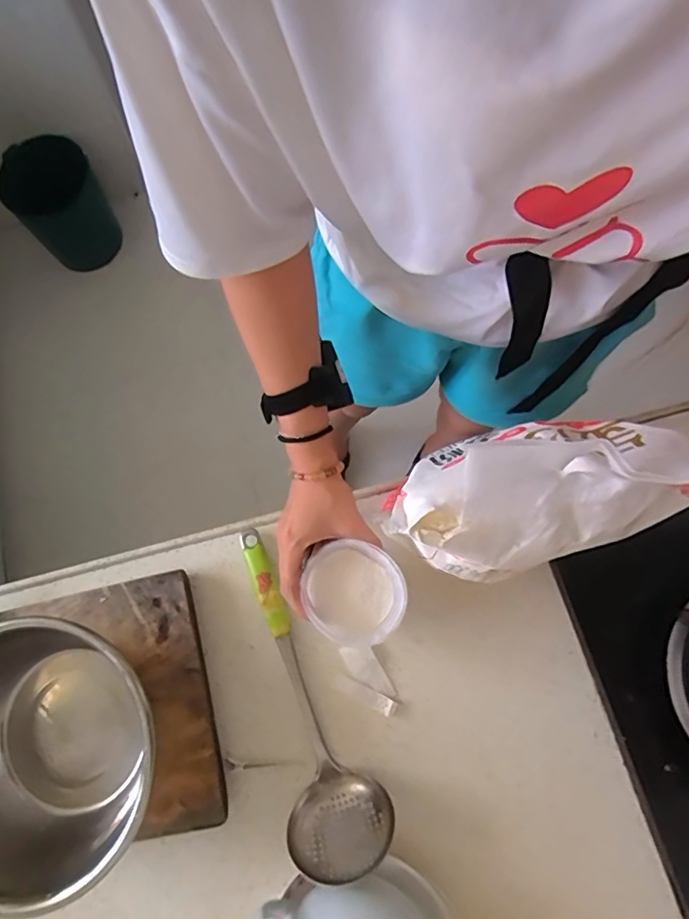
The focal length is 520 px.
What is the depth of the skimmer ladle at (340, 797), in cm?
54.5
